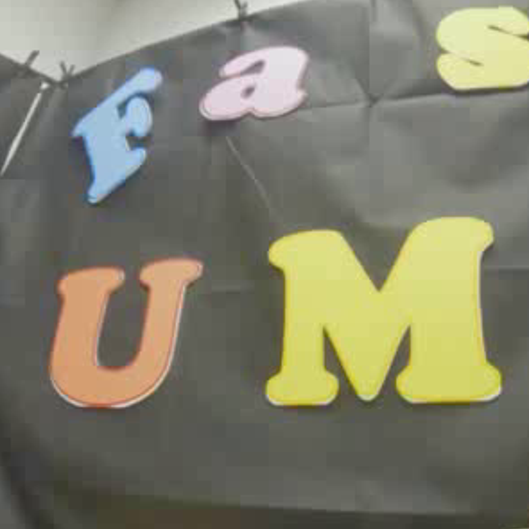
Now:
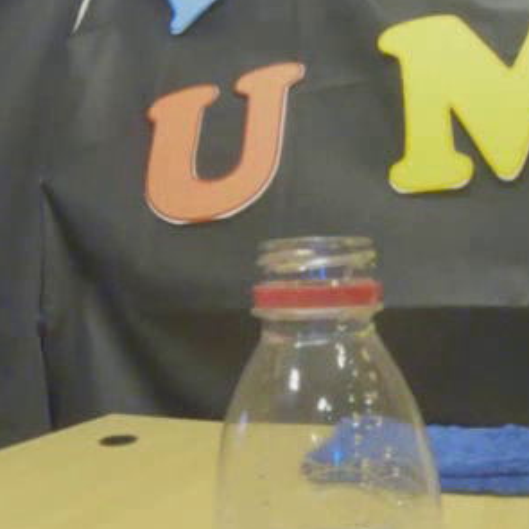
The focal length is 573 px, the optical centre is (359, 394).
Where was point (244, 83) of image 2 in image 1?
[148, 273]
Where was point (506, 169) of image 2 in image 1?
[366, 389]
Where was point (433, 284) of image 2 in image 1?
[298, 489]
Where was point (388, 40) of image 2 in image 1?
[276, 251]
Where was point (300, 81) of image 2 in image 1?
[196, 280]
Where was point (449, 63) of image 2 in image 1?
[326, 282]
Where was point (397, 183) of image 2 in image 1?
[272, 396]
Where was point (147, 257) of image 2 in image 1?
[47, 429]
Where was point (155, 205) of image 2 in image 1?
[57, 383]
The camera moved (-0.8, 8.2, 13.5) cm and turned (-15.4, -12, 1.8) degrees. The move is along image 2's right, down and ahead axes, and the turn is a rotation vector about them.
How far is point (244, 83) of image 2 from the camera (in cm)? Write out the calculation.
In image 1: (148, 273)
Lens distortion: too large to triangulate
Depth ≈ 82.2 cm
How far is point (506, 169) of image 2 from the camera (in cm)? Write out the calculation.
In image 1: (366, 389)
Lens distortion: too large to triangulate
Depth ≈ 63.6 cm
